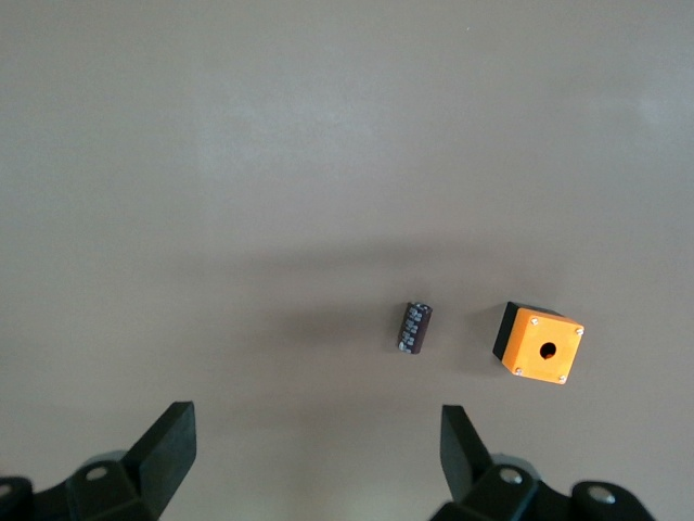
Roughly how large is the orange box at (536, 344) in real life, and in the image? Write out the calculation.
Real size ≈ 8.5 cm
Edge pixels: (525, 377), (547, 312)
Size in pixels = √((547 − 525)² + (377 − 312)²) = 69 px
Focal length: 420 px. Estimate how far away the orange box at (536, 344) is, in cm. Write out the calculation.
Distance = focal length × real size ÷ size in pixels = 420 × 8.5 ÷ 69 = 51.7 cm
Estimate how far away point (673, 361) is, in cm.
60.1
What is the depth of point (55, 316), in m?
0.525
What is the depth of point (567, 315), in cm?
57.5
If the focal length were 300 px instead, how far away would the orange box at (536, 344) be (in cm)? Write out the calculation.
Distance = focal length × real size ÷ size in pixels = 300 × 8.5 ÷ 69 = 37.0 cm
